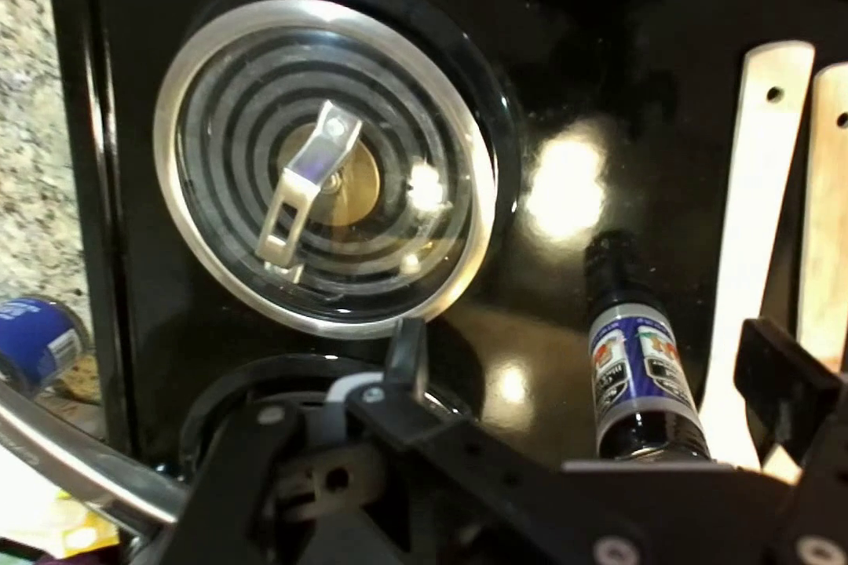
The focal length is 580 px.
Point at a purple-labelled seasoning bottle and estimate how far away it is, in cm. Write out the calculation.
Location: (637, 362)
Opposite edges: (591, 366), (675, 340)
Apparent size = √((675 − 591)² + (366 − 340)²) = 88 px
Physical size ≈ 4.3 cm
Distance = focal length × physical size / apparent size = 580 × 4.3 / 88 = 28.3 cm
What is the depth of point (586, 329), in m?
0.328
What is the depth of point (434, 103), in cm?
26.4
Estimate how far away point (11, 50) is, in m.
0.349
